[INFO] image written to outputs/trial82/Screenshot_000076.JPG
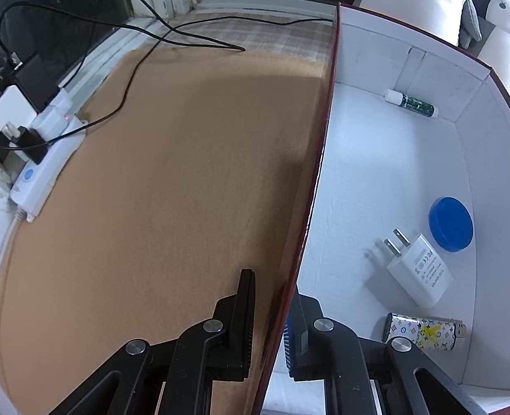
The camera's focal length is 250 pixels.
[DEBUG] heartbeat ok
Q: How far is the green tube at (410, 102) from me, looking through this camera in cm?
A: 23.7 centimeters
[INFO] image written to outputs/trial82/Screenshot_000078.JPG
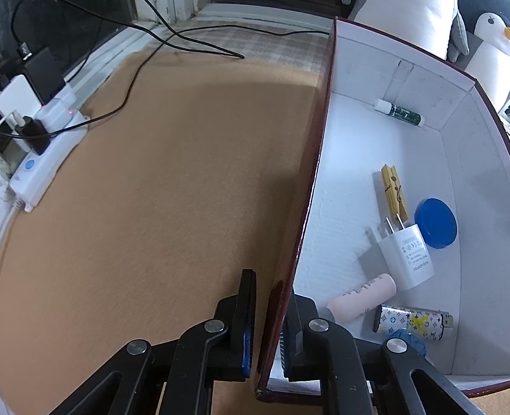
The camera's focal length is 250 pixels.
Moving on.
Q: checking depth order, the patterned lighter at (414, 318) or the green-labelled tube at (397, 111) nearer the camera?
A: the patterned lighter
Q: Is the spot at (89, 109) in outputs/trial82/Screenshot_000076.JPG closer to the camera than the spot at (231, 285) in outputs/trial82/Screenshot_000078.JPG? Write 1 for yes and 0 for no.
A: 0
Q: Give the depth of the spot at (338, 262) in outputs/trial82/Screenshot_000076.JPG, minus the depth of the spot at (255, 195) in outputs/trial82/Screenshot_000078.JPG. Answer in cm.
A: -3.8 centimeters
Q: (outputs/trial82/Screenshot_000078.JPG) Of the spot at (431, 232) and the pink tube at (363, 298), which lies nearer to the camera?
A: the pink tube at (363, 298)
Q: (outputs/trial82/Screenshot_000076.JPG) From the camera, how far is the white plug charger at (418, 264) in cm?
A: 15.1 centimeters
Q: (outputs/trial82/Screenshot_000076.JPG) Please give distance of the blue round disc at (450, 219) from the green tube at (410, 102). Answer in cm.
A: 14.8 centimeters
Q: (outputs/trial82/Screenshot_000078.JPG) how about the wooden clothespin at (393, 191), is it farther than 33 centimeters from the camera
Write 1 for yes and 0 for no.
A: 0
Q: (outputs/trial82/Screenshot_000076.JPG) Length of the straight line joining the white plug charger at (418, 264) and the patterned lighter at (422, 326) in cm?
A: 4.9 centimeters
